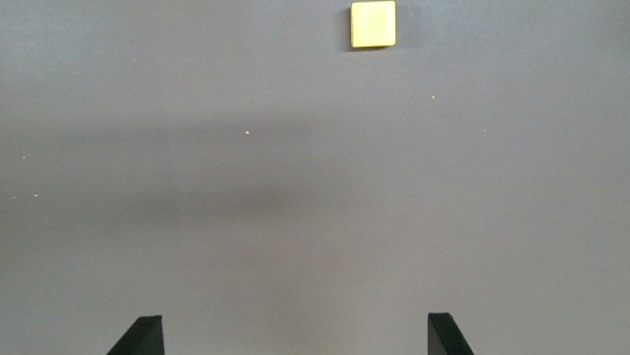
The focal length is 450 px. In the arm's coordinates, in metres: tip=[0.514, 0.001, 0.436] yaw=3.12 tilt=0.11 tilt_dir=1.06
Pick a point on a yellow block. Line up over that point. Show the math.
Yellow block: pixel (374, 25)
Spot straight below the gripper: (331, 132)
Error right in the image ≈ 0.052 m
Error up in the image ≈ 0.133 m
Image right, in the arm's axes = (cos(yaw), sin(yaw)) = (cos(3.12), sin(3.12)) = (-1.000, 0.022)
Image up, in the arm's axes = (-sin(yaw), cos(yaw)) = (-0.022, -1.000)
Move = error right × image right + error up × image up = 0.052 × (-1.000, 0.022) + 0.133 × (-0.022, -1.000) = (-0.055, -0.132) m
Goal = tip + move = (0.514, 0.001) + (-0.055, -0.132) = (0.459, -0.131) m
Distance to move = √((-0.055)² + (-0.132)²) = 0.143 m
Lined up before the move (within 0.02 m)? 0.143 ≥ 0.02, so no
